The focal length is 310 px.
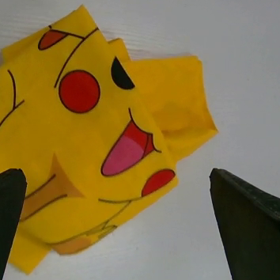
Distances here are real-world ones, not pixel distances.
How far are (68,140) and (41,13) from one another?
11.9cm

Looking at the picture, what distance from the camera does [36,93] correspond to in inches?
9.73

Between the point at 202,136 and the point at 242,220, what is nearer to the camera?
the point at 242,220

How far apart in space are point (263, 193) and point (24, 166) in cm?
19.9

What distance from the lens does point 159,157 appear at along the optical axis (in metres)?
0.288

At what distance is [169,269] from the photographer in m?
0.386

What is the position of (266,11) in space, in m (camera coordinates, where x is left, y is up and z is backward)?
(-0.169, 0.171, -0.416)

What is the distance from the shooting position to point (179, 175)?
14.70 inches

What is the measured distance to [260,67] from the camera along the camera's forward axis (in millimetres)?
422

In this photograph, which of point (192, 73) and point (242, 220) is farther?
point (192, 73)

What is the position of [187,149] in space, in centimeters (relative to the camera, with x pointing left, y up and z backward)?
(-5.2, -1.0, -34.1)

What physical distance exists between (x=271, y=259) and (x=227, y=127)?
32.8 cm

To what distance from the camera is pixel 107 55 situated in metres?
0.246

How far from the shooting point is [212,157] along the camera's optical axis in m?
0.397

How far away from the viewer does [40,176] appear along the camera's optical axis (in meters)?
0.256

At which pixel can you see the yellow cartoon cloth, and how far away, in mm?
[71,133], 256 mm

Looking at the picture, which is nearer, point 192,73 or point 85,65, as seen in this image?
point 85,65

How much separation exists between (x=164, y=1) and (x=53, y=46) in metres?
0.156
